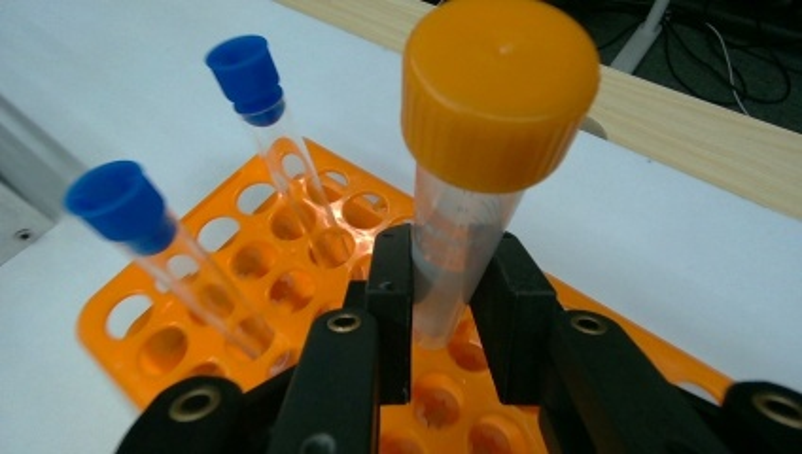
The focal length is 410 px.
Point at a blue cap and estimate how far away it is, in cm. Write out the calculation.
Location: (112, 197)
Edge pixels: (104, 235), (146, 179)
Apparent size = sqrt((146 - 104)^2 + (235 - 179)^2) = 70 px
Real size: about 1.5 cm
Distance from the camera = focal length * real size / apparent size = 410 * 1.5 / 70 = 8.8 cm
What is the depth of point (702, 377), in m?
0.131
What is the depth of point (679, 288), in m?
0.198
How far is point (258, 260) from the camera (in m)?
0.168
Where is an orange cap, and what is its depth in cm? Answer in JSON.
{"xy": [490, 87], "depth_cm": 4.0}
